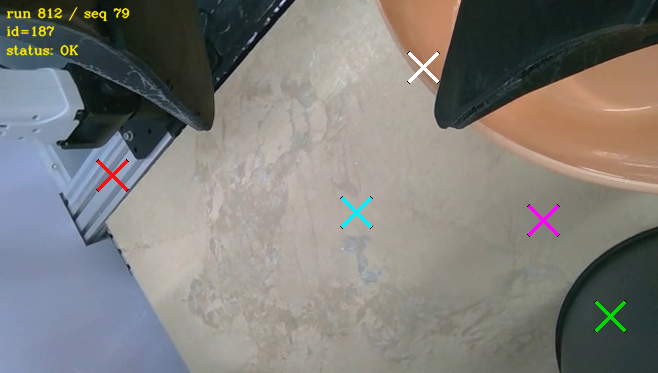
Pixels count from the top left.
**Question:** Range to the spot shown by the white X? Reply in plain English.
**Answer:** 184 mm.

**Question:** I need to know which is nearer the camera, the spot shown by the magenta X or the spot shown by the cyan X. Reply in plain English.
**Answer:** The spot shown by the magenta X is nearer.

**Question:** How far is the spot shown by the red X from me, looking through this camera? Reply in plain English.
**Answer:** About 634 mm from the camera.

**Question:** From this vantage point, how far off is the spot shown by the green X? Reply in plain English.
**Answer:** Roughly 301 mm from the viewpoint.

